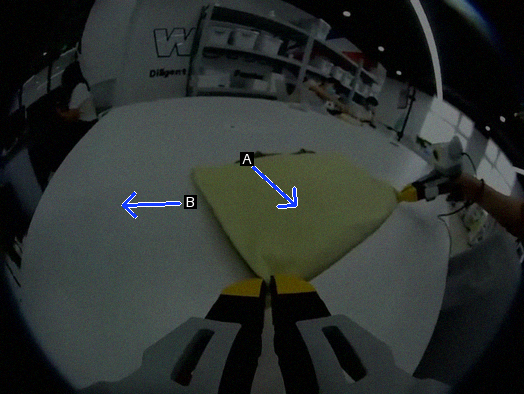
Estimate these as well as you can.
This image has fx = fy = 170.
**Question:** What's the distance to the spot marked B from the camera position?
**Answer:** 164 millimeters

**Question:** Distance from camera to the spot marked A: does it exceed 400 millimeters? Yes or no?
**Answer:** no

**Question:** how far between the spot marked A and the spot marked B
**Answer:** 217 millimeters

